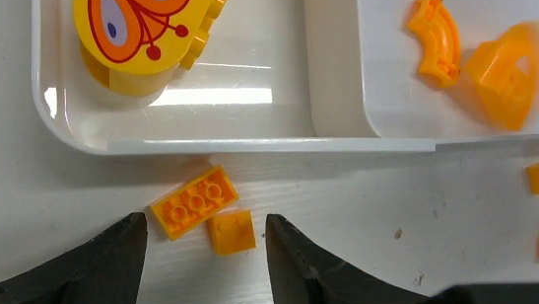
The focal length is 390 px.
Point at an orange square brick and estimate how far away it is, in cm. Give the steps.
Pixel: (231, 229)
Opposite edges: (210, 236), (252, 229)
Size in the image = √((252 − 210)² + (236 − 229)²) = 43 px
Real size ≈ 1.7 cm
Distance from the camera = focal length × real size ÷ size in the image = 390 × 1.7 ÷ 43 = 15.4 cm
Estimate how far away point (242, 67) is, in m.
0.163
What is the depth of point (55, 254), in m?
0.145
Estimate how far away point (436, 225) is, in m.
0.194
